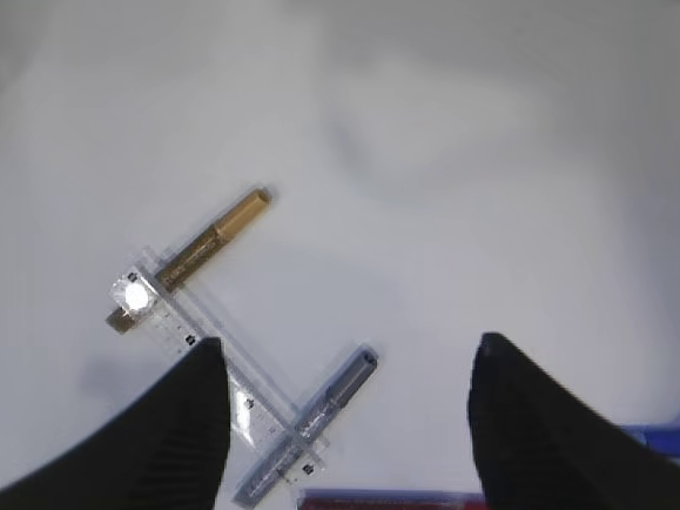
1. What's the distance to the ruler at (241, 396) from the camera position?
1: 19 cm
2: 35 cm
2
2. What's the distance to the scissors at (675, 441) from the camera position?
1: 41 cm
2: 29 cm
2
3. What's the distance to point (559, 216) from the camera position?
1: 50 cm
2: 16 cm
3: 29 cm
3
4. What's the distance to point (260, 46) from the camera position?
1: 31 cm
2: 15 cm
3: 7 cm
1
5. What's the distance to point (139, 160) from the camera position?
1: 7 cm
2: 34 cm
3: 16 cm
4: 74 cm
2
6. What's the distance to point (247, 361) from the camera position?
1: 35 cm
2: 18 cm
1
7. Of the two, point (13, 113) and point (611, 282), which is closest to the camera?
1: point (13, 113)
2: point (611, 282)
2
